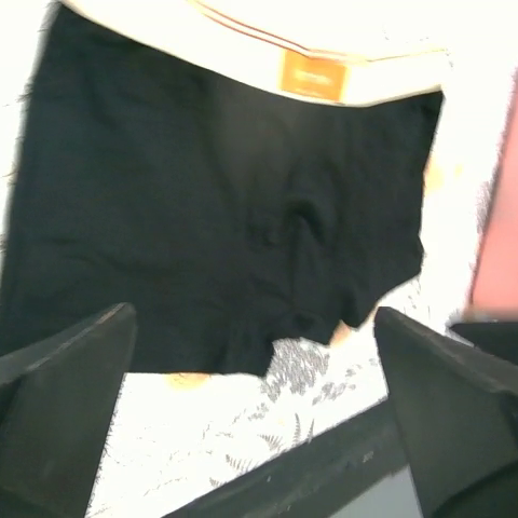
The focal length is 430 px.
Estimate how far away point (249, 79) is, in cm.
24.1
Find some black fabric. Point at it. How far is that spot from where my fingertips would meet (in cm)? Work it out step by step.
Where the fingertips would meet: pixel (253, 314), depth: about 14.9 cm
Black fabric: pixel (251, 216), depth: about 26.5 cm
Ahead = object depth - fingertip depth = 26.5 - 14.9 = 11.6 cm
Right of the fingertips: about -0.2 cm
Down from the fingertips: about -4.7 cm
Straight-line distance = sqrt(ahead^2 + right^2 + down^2) = sqrt(11.6^2 + (-0.2)^2 + (-4.7)^2) = 12.5 cm
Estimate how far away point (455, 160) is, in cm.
41.7
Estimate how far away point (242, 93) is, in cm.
23.9
